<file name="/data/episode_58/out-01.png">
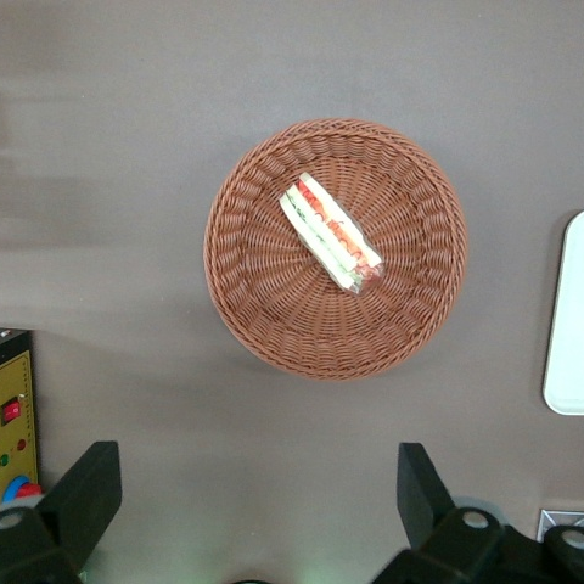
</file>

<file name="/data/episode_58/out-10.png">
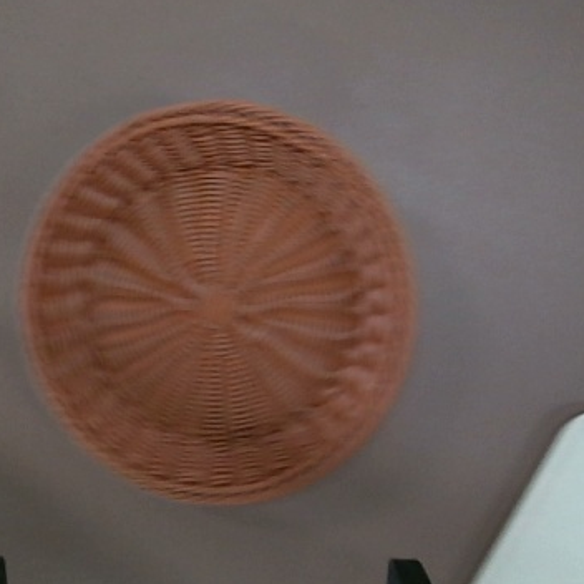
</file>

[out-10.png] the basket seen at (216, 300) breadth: 29.2 cm
